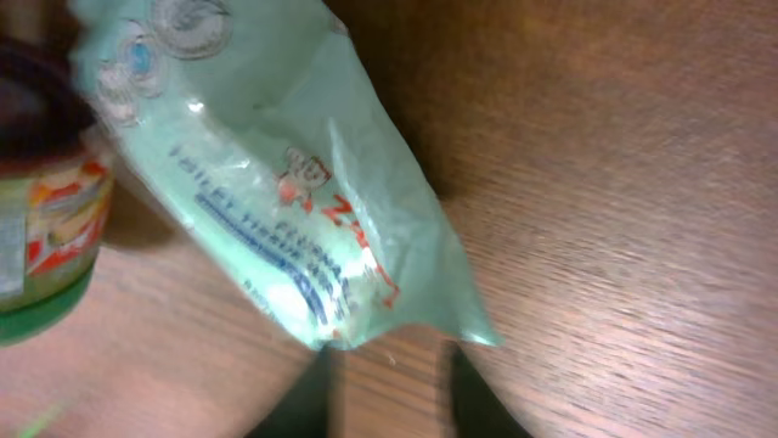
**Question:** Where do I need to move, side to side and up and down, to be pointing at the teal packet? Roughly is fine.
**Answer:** left 35 mm; up 62 mm

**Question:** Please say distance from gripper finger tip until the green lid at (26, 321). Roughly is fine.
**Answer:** roughly 126 mm

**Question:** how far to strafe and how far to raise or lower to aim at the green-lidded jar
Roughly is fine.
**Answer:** left 98 mm; up 37 mm

